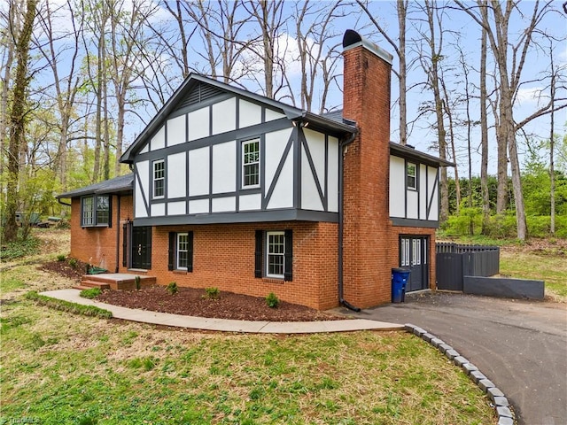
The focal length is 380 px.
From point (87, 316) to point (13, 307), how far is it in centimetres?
286

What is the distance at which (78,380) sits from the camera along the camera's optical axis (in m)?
6.21

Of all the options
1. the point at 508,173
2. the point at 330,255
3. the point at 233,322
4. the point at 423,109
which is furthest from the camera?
the point at 508,173

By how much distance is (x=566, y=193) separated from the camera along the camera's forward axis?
2544 cm

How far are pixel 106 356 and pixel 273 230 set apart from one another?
203 inches

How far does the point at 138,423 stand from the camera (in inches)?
187

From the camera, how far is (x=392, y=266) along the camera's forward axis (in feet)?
37.9

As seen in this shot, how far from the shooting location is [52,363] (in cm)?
702

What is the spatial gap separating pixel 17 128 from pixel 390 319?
2213 centimetres

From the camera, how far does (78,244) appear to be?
18.6 m

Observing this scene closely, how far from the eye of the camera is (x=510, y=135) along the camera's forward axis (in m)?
21.3

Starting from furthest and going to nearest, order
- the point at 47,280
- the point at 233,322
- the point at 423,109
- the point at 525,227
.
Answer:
1. the point at 423,109
2. the point at 525,227
3. the point at 47,280
4. the point at 233,322

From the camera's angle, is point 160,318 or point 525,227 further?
point 525,227

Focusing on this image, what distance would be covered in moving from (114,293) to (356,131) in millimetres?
8902

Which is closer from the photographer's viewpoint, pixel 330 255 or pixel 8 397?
pixel 8 397

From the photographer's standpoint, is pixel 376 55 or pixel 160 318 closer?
pixel 160 318

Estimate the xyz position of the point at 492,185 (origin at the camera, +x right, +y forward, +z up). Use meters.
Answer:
(20.24, 36.50, 2.62)

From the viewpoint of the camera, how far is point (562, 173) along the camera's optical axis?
98.8 ft

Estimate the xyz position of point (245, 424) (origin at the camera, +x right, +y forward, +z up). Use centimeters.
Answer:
(-46, 460, -259)

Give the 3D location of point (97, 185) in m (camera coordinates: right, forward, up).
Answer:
(-9.23, 18.72, 1.34)

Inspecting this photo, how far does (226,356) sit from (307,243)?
4.02m

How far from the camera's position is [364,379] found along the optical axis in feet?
18.3

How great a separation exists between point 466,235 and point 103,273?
20.3 metres
